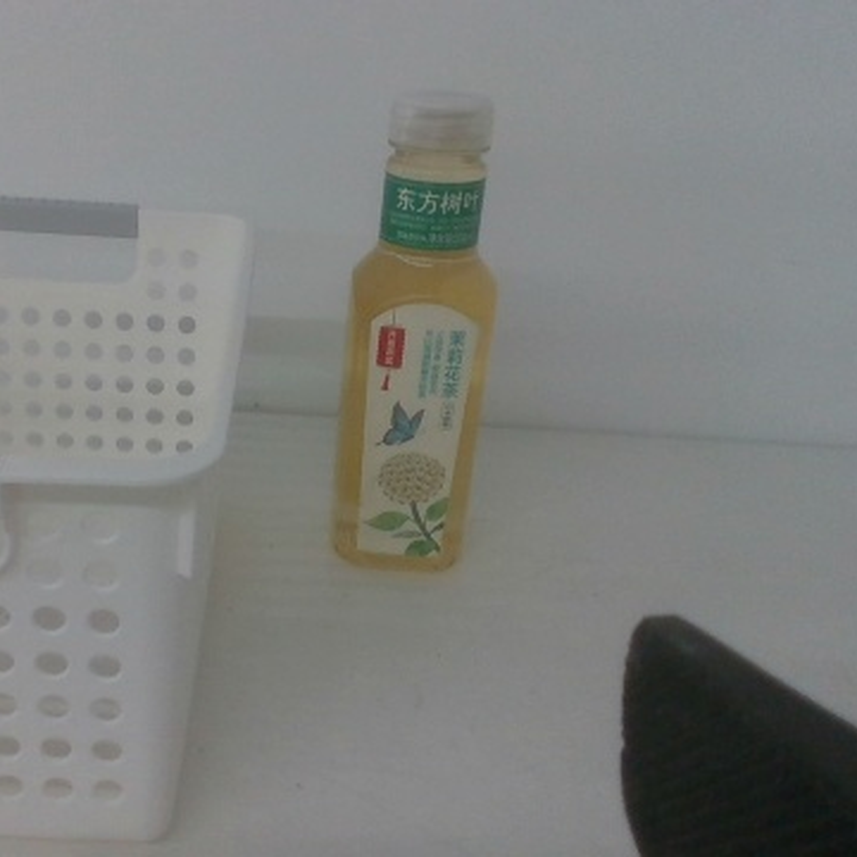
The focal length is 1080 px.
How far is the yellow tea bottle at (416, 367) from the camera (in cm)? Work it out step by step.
Physical size ≈ 20.0 cm
Edge pixels: (396, 568), (444, 94)
Apparent size = sqrt((444 - 396)^2 + (568 - 94)^2) = 476 px
Distance = focal length * physical size / apparent size = 1080 * 20.0 / 476 = 45.4 cm
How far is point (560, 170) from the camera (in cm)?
57.4
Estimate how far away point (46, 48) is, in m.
0.560
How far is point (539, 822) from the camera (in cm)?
35.9
